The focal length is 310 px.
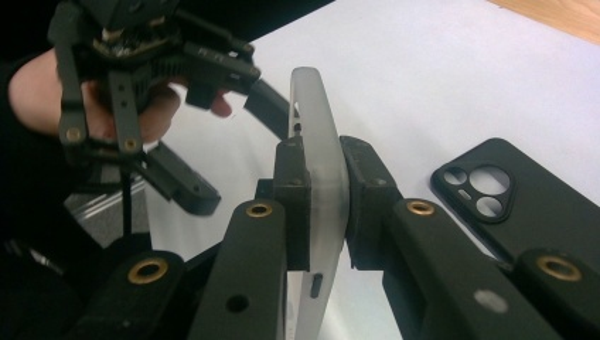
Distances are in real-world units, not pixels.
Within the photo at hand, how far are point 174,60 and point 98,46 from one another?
3.9 cm

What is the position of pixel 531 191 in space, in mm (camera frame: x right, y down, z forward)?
(178, 17, 235)

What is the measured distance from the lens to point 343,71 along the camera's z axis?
1.298 feet

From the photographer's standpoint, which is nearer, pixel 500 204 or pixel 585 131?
pixel 500 204

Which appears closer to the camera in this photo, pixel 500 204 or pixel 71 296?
pixel 500 204

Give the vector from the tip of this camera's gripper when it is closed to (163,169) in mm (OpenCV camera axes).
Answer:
(-73, -7, 32)

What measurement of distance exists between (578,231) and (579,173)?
0.059m

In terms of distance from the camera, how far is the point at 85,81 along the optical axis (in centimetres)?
16.4

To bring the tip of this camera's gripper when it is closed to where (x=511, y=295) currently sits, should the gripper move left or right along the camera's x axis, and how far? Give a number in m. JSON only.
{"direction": "right", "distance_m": 0.026}

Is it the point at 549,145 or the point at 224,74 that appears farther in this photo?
the point at 549,145

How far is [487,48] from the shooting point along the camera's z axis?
35.3 cm

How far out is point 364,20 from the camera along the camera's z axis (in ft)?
1.484

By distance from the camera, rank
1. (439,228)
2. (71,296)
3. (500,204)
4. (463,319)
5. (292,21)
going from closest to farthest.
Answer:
(463,319) < (439,228) < (500,204) < (71,296) < (292,21)

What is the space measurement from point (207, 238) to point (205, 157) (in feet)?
0.356

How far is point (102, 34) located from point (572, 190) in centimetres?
32.7

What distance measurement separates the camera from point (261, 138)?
1.190ft

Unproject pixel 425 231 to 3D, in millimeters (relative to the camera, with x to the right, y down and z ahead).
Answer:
(28, 14, 67)

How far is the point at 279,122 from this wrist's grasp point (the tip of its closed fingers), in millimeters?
105

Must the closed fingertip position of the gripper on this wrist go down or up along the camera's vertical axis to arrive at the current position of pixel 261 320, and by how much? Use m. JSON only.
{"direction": "down", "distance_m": 0.017}

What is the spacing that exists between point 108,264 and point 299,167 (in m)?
0.354

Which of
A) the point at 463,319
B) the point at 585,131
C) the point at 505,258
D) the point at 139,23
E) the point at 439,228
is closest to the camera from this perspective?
the point at 463,319

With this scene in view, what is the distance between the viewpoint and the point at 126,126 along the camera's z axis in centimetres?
15.0

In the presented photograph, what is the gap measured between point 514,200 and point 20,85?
35.5cm

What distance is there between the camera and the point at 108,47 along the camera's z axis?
0.161 metres

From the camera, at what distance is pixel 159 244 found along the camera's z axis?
31.1 cm

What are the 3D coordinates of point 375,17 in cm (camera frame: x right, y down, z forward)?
(11.1, -22.2, 44.7)

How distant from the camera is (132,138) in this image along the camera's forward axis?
0.148 m
